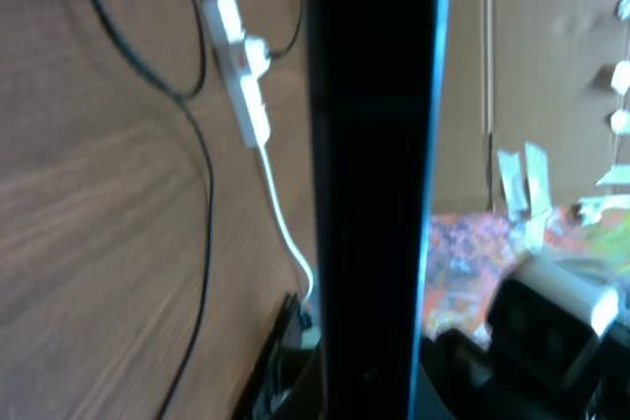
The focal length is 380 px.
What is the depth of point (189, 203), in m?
0.435
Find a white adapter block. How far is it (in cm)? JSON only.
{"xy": [242, 50], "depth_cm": 50.3}
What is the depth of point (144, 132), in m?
0.373
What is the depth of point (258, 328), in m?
0.573
